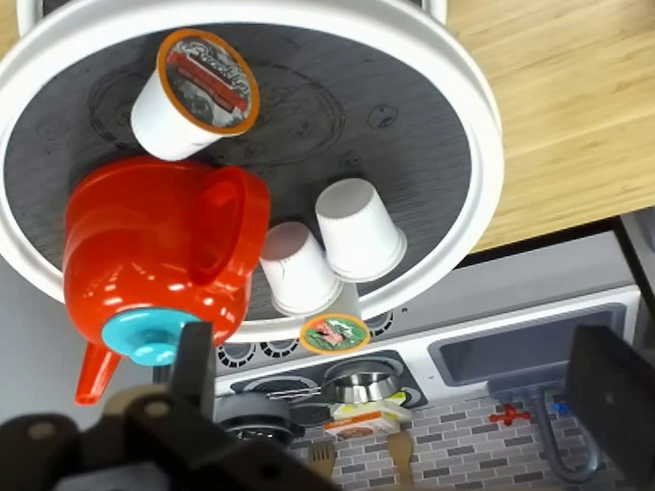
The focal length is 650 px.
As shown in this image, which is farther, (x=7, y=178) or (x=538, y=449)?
(x=538, y=449)

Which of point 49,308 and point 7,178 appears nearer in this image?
point 7,178

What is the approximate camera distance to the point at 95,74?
0.29m

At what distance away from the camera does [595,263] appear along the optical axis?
0.91 metres

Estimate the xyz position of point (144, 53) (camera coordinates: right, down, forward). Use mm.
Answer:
(-82, -86, 289)

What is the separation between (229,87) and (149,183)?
77mm

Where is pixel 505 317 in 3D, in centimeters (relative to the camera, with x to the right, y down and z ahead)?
(25.0, 10.2, 94.4)

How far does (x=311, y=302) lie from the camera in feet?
1.35

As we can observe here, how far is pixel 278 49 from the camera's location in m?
0.29

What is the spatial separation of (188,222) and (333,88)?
0.10 metres

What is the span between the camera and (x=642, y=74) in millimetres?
572

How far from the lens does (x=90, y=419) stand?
1194mm

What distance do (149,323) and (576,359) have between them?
0.22m

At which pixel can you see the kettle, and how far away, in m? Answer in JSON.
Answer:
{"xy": [141, 228], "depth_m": 0.320}

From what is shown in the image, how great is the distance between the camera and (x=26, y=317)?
3.706 ft

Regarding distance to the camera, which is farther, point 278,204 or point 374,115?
point 278,204

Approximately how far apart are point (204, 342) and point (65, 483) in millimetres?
47

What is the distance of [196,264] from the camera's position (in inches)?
12.48
